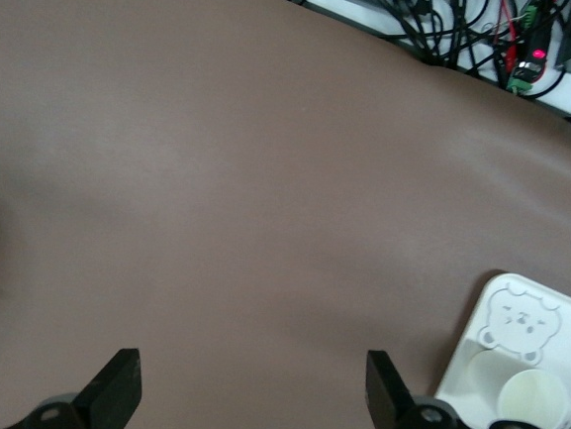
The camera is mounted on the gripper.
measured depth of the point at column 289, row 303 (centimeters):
47
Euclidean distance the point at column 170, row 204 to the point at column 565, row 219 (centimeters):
50
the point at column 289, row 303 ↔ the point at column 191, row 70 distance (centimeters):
31
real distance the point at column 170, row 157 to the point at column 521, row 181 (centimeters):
44
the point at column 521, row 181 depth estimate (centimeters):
49
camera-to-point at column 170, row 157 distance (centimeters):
46
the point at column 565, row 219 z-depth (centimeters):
50
